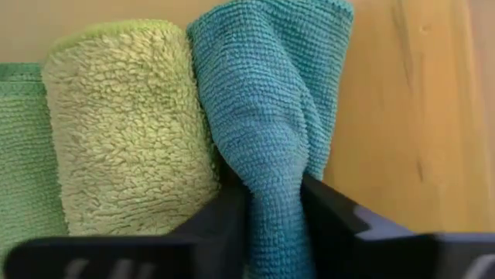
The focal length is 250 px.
[INFO] forward distance from fingertips along the tool axis to the bright green towel at (x=22, y=147) (meters): 0.006
[INFO] jaw tip to the pale yellow-green towel at (x=127, y=127) distance (meters): 0.062
[INFO] the bright green towel at (x=22, y=147) horizontal side vs hand: left
[INFO] in-plane offset from the gripper axis to the teal towel at (x=270, y=123) (meters): left by 0.003; up by 0.031
